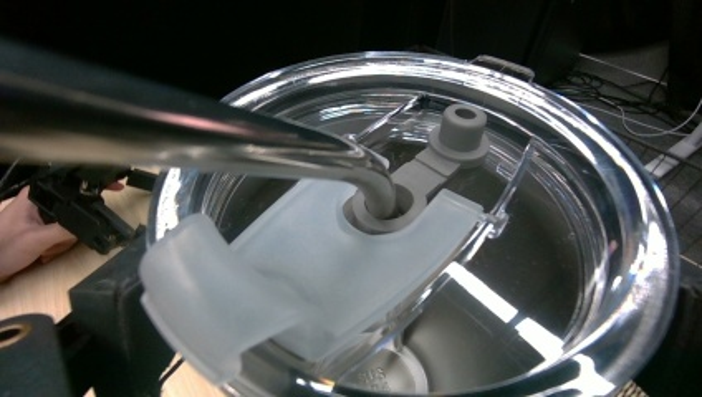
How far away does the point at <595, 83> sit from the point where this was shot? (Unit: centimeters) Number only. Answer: 183.1
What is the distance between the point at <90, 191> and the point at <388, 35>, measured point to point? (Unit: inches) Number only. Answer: 63.8
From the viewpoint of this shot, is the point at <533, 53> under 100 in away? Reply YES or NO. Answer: YES
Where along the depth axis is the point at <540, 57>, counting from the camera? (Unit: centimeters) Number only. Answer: 145.9
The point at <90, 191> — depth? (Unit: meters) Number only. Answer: 0.356
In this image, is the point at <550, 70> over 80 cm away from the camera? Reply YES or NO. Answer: YES
